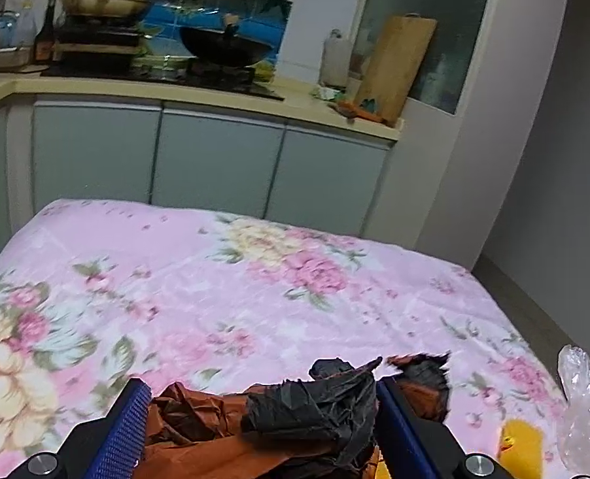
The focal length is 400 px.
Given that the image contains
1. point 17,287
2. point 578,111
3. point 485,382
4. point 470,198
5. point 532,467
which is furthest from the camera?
point 578,111

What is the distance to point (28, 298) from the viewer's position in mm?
301

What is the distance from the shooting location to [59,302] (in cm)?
31.3

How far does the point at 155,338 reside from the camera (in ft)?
1.045

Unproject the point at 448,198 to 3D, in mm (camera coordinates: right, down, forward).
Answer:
(462, -129, 1153)

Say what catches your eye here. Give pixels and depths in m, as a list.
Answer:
- pink floral table (193, 297): 0.383 m

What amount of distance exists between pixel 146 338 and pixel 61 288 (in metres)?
0.101

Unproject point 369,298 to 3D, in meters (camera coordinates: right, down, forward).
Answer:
(0.090, 0.069, 0.472)

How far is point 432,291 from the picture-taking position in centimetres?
53.3

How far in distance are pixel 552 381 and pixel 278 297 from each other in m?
0.371

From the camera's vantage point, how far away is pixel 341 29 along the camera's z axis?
160.5 centimetres

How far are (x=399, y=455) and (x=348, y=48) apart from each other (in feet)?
5.753

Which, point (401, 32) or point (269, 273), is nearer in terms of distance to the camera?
point (269, 273)

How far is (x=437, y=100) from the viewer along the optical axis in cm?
113.6

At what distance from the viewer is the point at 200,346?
0.328 m

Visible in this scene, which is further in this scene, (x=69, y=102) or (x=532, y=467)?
(x=69, y=102)

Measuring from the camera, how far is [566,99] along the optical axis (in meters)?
1.934

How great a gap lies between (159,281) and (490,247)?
2604mm
